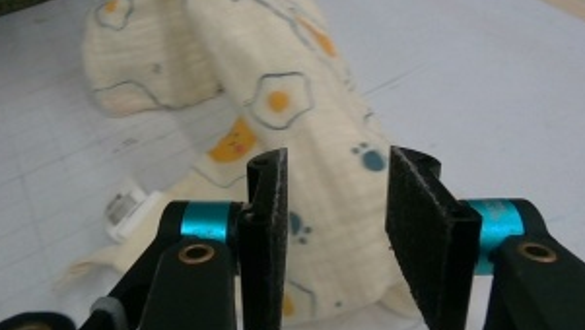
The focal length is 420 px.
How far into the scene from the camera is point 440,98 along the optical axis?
0.906ft

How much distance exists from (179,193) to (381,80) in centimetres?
15.4

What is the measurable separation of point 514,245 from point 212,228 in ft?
0.171

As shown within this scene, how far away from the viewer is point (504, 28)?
0.324 meters

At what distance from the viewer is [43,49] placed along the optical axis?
0.336m

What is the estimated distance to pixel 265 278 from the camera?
3.01 inches

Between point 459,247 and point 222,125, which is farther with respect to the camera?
point 222,125

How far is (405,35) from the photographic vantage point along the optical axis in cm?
32.3

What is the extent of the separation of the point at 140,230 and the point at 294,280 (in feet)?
0.300

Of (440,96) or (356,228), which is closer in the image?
(356,228)

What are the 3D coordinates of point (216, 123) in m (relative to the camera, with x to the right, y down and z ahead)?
(-0.048, -0.027, 0.271)

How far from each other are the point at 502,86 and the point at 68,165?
0.281 meters

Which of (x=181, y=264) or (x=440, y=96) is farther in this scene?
(x=440, y=96)

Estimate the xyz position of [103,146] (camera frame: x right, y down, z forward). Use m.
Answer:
(-0.117, -0.011, 0.263)

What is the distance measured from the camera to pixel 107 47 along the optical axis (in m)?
0.260

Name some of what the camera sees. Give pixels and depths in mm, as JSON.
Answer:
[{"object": "small white label", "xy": [125, 208], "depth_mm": 231}, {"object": "cloth", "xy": [214, 32], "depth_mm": 199}]

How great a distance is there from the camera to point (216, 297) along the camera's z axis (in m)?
0.060

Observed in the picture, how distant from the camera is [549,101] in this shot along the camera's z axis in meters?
0.269
